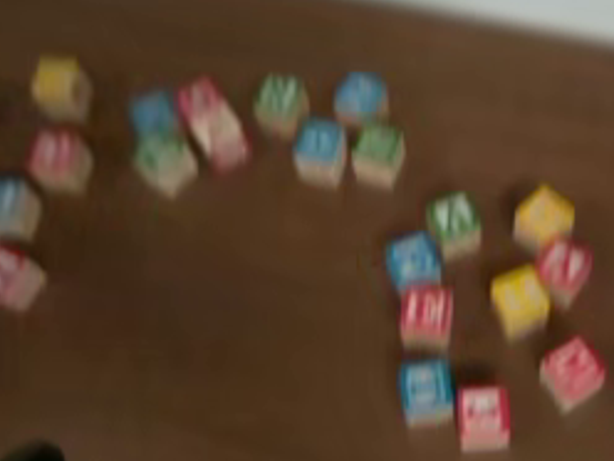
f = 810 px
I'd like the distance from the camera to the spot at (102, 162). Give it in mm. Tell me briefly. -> Maybe 664 millimetres.
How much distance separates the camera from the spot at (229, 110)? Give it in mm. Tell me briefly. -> About 621 millimetres.
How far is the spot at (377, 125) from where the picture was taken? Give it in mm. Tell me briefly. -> 602 millimetres or so.
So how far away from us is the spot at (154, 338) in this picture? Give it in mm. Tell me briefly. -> Close to 589 millimetres.
